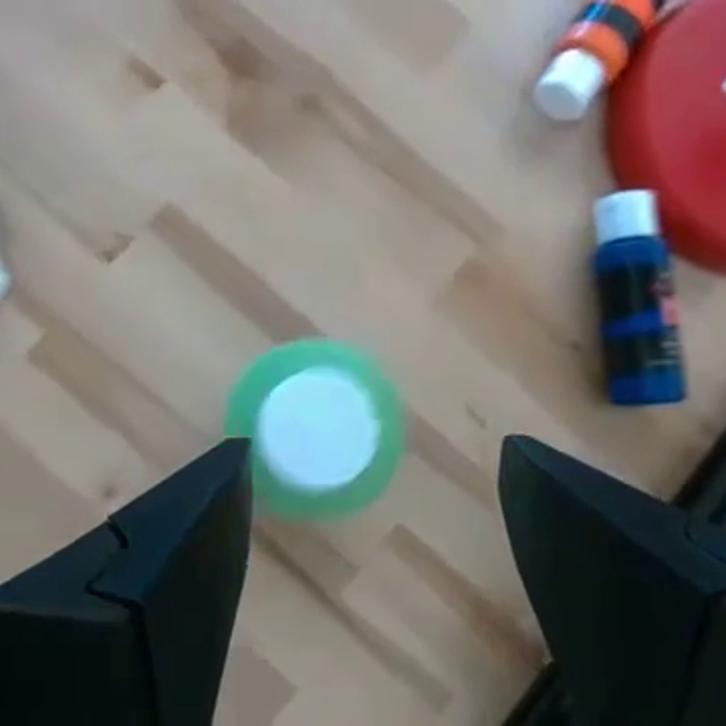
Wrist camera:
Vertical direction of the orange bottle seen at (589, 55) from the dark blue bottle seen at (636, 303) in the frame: up
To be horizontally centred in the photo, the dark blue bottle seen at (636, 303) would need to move left.
